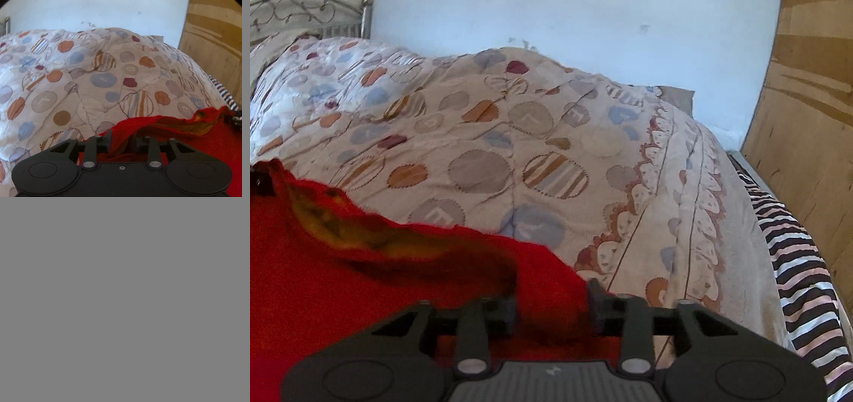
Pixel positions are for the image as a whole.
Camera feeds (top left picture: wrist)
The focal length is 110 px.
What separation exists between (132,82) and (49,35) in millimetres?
388

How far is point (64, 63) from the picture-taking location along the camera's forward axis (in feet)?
1.005

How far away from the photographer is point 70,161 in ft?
0.190

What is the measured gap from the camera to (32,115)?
182mm

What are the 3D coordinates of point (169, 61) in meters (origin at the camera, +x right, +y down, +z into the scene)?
(0.211, -0.194, 0.445)

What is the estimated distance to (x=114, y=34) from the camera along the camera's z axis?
15.82 inches

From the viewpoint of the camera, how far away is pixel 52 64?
29.7 cm

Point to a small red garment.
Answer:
[201,145]

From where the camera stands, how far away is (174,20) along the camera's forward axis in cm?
97.4

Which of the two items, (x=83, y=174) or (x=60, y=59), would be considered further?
(x=60, y=59)

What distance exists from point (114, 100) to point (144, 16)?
3.975 ft

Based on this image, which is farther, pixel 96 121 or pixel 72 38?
pixel 72 38

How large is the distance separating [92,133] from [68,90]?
0.422ft

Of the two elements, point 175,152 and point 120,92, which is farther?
point 120,92

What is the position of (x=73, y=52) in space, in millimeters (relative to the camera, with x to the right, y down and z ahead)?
(-161, -170, 315)

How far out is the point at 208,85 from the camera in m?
0.394

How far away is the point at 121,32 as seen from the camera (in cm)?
42.4

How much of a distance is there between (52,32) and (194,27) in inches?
53.07
